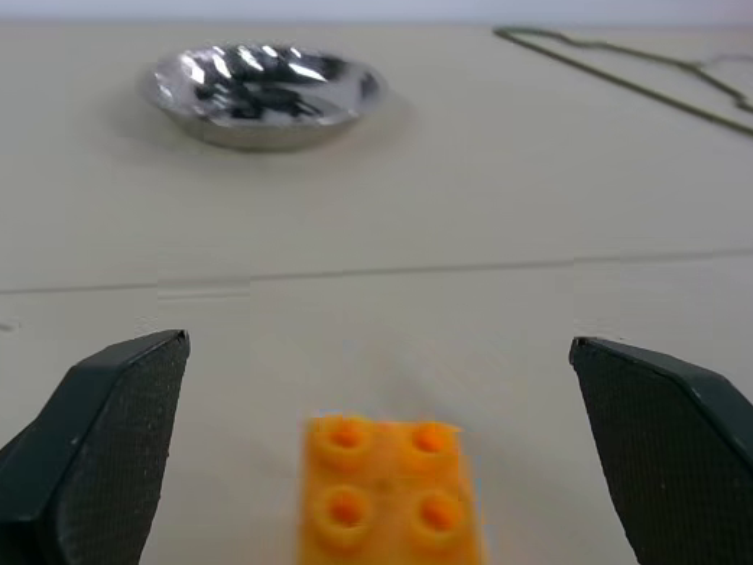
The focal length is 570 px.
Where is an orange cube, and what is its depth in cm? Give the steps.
Position in the image: (386, 549)
Edges: (300, 534), (481, 547)
Span in the image = √((481 − 300)² + (547 − 534)²) = 181 px
Real span ≈ 3.5 cm
Distance from the camera = focal length × real span ÷ span in the image = 570 × 3.5 ÷ 181 = 11.0 cm
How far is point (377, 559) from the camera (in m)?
0.11
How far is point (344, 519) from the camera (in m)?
0.11
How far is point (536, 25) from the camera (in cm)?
60.3
